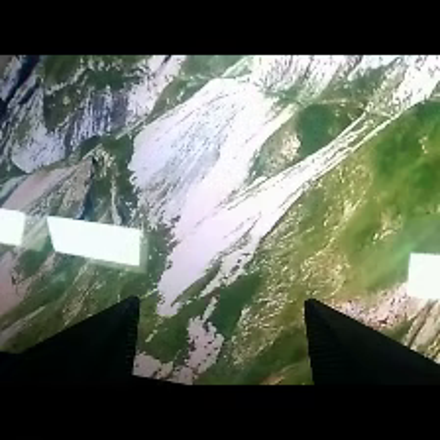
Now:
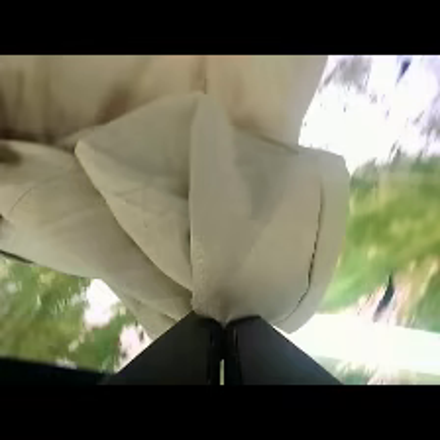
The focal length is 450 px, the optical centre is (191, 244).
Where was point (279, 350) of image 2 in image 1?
on the gripper
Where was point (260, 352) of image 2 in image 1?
on the gripper
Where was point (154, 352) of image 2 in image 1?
on the gripper
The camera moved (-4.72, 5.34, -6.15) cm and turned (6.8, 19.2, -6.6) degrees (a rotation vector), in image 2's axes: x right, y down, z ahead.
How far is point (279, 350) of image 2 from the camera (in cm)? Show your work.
Same point in image 1: it moves with the camera, so can't triangulate
Estimated depth ≈ 12.1 cm
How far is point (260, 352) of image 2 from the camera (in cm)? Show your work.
Same point in image 1: it moves with the camera, so can't triangulate
Estimated depth ≈ 12.2 cm
